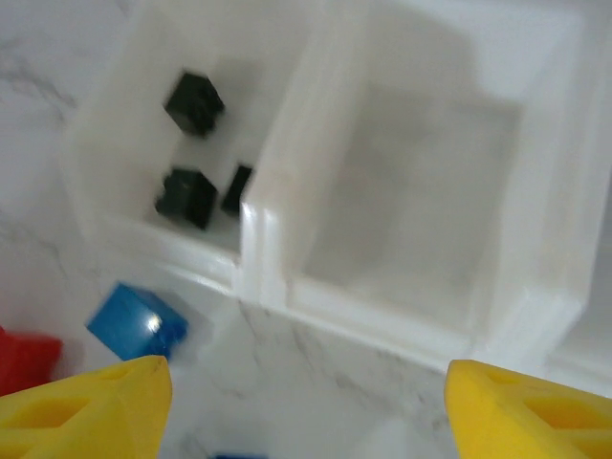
(1) If the camera image were accidentally flipped horizontally once, which side of the gripper would the black brick @ (237, 188) be on, right or left?
Solution: Right
(2) If the photo is revealed on screen with an upward wipe, which of the black brick @ (237, 188) or the red brick @ (24, 359) shows up first?
Solution: The red brick
(3) If I crop a thin strip at a time from the left side, which of the black brick @ (237, 188) or the red brick @ (24, 359) stays in the picture longer?
Solution: The black brick
(4) Taking the top-left corner as the origin, which would have the minimum y pixel coordinate, the red brick @ (24, 359) or the black brick @ (237, 188)?
Solution: The black brick
